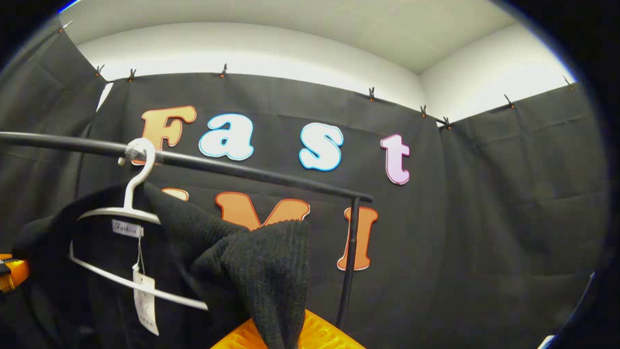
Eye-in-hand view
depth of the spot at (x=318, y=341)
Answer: 7.9 cm.
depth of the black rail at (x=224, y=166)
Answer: 29.5 cm.
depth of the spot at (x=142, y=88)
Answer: 84.8 cm.
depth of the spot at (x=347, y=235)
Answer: 90.1 cm.
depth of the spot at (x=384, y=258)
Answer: 95.1 cm.
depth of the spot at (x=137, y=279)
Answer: 17.9 cm.
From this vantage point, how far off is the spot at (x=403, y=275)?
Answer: 96.0 cm.
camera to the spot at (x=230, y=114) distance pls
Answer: 92.3 cm.
